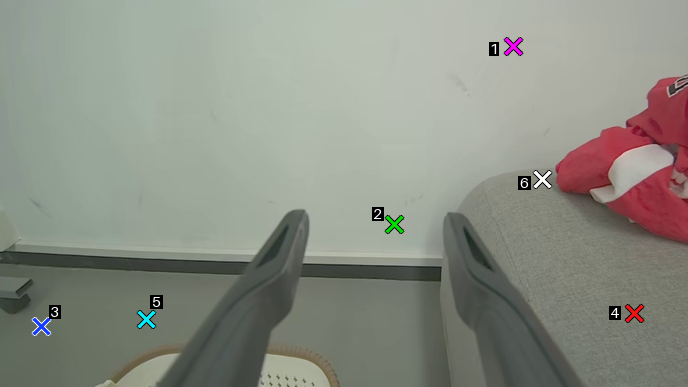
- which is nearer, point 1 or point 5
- point 1
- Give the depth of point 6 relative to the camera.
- ~41.5cm
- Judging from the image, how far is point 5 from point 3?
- ~21.3cm
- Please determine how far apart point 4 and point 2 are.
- ~48.8cm
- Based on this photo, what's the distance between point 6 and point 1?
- ~22.9cm
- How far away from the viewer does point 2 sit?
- ~70.0cm
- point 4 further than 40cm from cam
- no
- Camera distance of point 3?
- ~72.0cm
